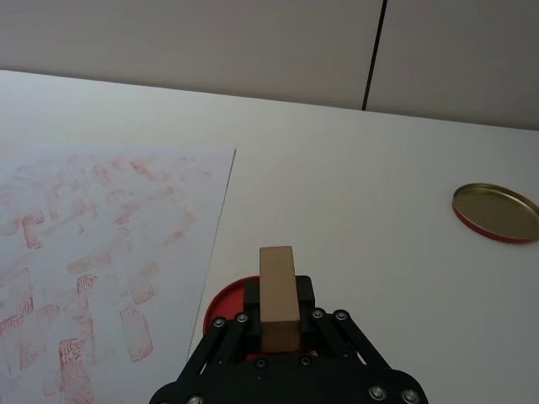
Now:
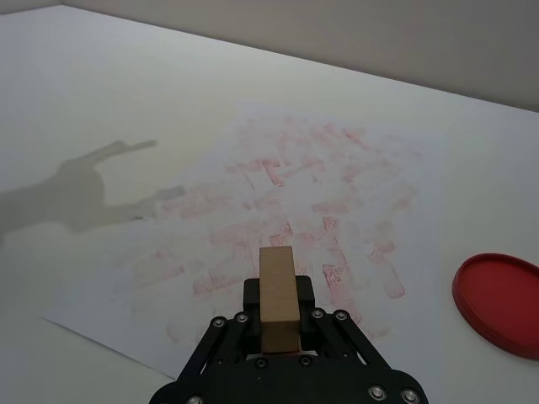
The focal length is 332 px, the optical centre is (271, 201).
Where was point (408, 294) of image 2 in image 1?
[154, 350]
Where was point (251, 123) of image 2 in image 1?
[22, 172]
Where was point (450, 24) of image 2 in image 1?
[239, 31]
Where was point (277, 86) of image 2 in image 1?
[68, 119]
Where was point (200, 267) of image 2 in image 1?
out of view
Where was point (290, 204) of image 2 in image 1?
[41, 270]
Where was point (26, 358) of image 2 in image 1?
out of view
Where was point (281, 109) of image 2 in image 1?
[65, 148]
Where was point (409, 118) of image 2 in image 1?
[208, 132]
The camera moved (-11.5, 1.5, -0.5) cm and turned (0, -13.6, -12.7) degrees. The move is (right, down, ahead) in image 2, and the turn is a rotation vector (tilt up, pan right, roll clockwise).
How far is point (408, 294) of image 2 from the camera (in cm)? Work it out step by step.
Same point in image 1: (154, 350)
Lens distortion: small
Without the rotation = (154, 350) rotated by (0, 13.6, 12.7) degrees = (209, 322)
Parallax in x = 209 - 408 = -199 px
Pixels from centre = 209 - 271 = -62 px
Depth = (focal length × move right - pixels from centre × move ahead) / parallax = (332 × (-11.5) - (-62) × (-0.5)) / (-199) = (-3818 - 31) / (-199) = -3849 / (-199) = 19.3 cm
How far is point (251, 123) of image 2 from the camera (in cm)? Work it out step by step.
Same point in image 1: (22, 172)
Lens distortion: small
Without the rotation = (22, 172) rotated by (0, 13.6, 12.7) degrees = (138, 136)
Parallax in x = 138 - 251 = -113 px
Pixels from centre = 138 - 271 = -133 px
Depth = (focal length × move right - pixels from centre × move ahead) / parallax = (332 × (-11.5) - (-133) × (-0.5)) / (-113) = (-3818 - 66.5) / (-113) = -3884.5 / (-113) = 34.4 cm
